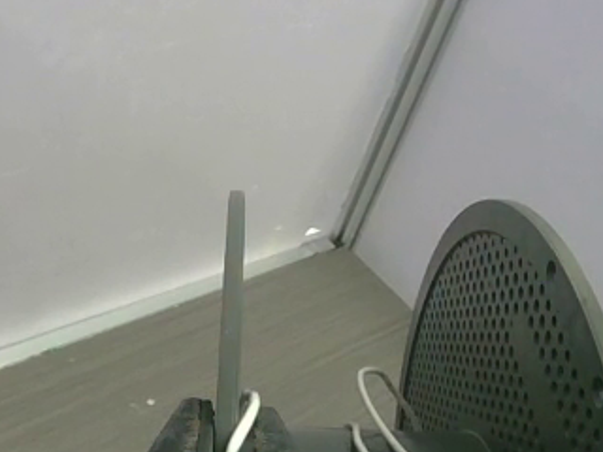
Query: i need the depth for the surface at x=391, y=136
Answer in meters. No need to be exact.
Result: 1.07 m
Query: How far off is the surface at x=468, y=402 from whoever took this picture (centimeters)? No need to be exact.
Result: 21 cm
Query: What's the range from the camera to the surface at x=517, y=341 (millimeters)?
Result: 183 mm
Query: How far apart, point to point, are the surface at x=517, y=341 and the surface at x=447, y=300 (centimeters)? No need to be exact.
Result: 4 cm
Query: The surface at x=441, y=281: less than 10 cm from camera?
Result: No
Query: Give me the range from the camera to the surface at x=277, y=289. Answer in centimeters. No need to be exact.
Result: 104 cm
